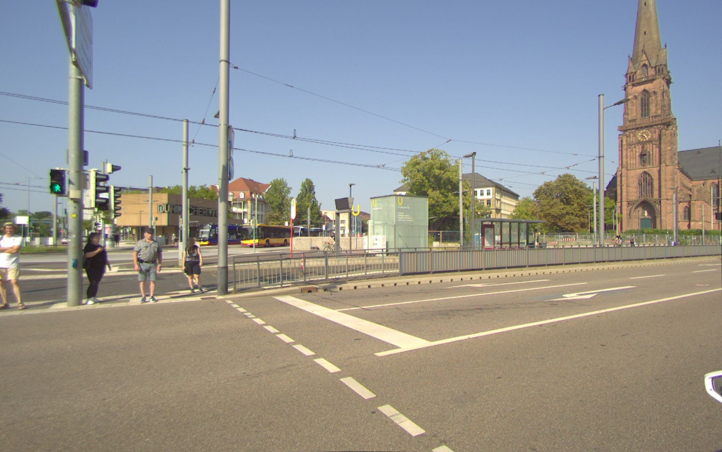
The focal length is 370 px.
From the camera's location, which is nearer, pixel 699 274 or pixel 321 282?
pixel 321 282

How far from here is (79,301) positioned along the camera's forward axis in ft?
27.7

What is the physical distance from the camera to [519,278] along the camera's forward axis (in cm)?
1297

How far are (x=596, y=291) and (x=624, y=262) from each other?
45.2 ft

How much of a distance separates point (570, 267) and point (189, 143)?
1980 centimetres

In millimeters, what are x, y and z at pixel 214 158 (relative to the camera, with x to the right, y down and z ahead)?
(-3927, -1788, 9767)

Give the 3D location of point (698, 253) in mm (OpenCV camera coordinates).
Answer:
(24677, 1762, 27260)

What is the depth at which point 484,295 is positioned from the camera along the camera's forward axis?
875 cm

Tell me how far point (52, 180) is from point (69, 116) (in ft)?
4.73

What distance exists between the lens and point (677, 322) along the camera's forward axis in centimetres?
621

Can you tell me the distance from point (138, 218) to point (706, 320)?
211 feet

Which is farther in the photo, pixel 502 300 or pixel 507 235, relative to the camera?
pixel 507 235

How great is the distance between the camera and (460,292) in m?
9.53

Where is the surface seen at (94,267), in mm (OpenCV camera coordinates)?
(-6454, 885, 8882)

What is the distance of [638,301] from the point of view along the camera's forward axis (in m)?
7.87

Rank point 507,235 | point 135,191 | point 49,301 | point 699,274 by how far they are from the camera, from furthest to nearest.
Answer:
1. point 135,191
2. point 507,235
3. point 699,274
4. point 49,301

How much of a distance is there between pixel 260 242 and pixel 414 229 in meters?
26.6

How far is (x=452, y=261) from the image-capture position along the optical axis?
568 inches

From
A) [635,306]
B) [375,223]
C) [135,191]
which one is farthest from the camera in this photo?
[135,191]

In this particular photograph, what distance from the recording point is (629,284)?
10712mm

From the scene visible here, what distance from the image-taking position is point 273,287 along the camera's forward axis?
1037 cm

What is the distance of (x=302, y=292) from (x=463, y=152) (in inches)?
367

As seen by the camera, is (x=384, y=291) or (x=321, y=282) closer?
(x=384, y=291)
